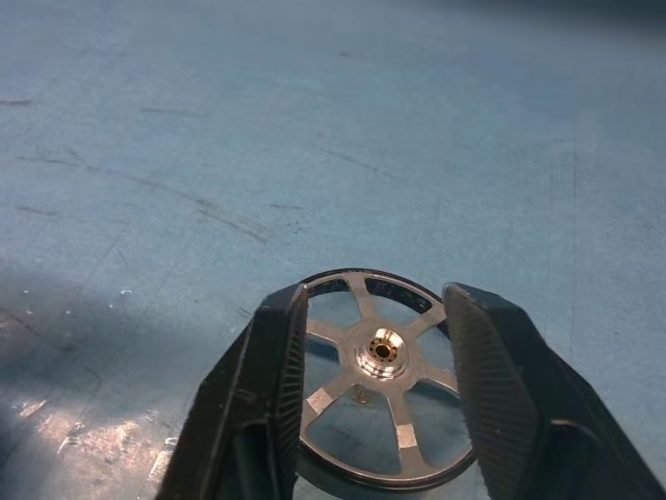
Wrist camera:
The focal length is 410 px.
By what amount is the spot at pixel 92,68 deeper than the spot at pixel 395,409?

0.166 metres.

By what amount is the spot at pixel 406,66 deeper than the spot at pixel 351,214?

0.081 metres.

By what amount is the spot at pixel 430,184 deeper than the spot at pixel 16,324?

0.055 metres.

Estimate how far from the lens the spot at pixel 588,141 is.

0.261 metres.

What is the distance between the spot at pixel 351,214 and the spot at pixel 92,68, measured point to point?

0.221 metres.

How far off is the spot at pixel 16,324 from the spot at pixel 588,141?

0.330 metres.

